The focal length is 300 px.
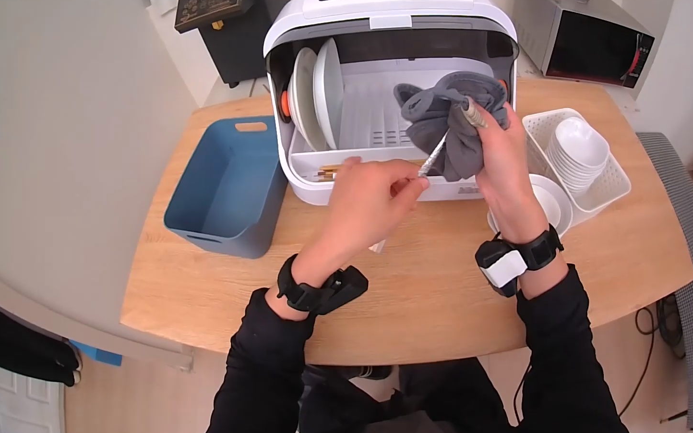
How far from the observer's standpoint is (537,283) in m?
0.28

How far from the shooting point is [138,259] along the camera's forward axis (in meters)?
0.52

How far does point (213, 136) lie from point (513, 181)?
51.3 centimetres

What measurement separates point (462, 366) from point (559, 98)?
69.1 centimetres

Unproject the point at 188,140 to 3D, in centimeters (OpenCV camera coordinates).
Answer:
(-41.2, -18.8, 66.8)

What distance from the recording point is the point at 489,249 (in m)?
0.28

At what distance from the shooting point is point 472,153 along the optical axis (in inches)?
10.56

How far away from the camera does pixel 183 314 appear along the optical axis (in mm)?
439

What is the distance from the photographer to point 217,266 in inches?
18.73

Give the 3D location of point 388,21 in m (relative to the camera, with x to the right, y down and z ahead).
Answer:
(0.047, -0.223, 0.283)

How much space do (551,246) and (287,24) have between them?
420mm

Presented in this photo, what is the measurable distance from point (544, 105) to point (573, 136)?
25.9 cm

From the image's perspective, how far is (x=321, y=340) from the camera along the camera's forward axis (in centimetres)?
39.4

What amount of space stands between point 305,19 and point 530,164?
16.39 inches

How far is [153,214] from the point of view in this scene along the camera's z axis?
562mm

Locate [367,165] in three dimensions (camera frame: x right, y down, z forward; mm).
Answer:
(19, -47, 269)

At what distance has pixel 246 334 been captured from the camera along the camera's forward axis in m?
0.32
